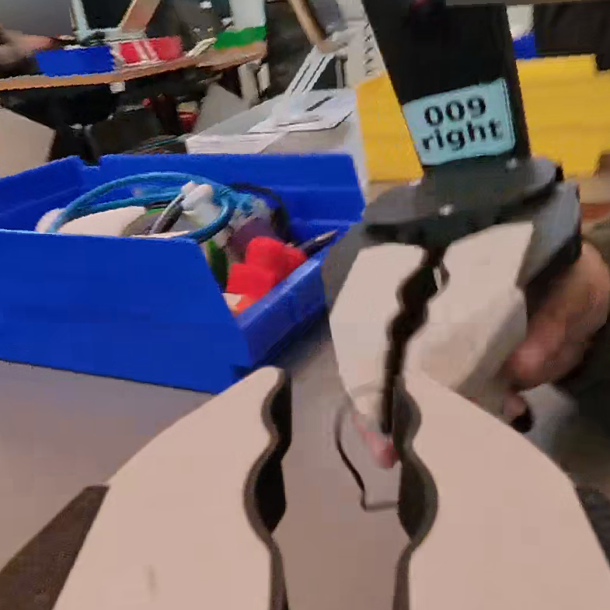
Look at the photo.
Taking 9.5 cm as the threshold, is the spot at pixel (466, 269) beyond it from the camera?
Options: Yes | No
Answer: Yes
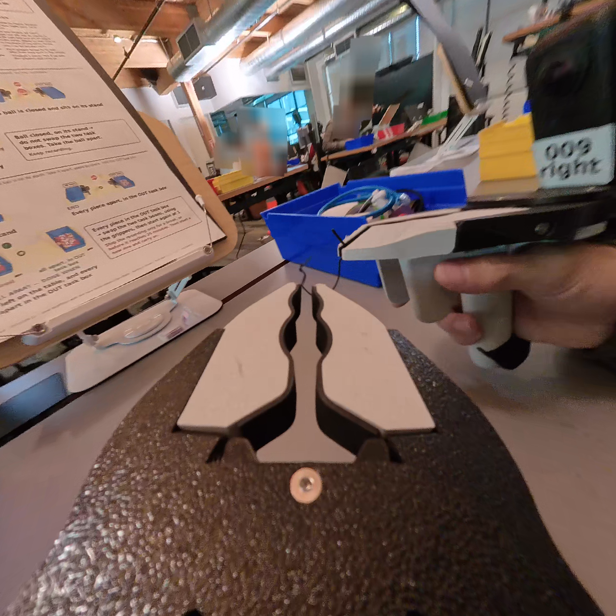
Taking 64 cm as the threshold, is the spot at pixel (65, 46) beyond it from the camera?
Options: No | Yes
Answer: No
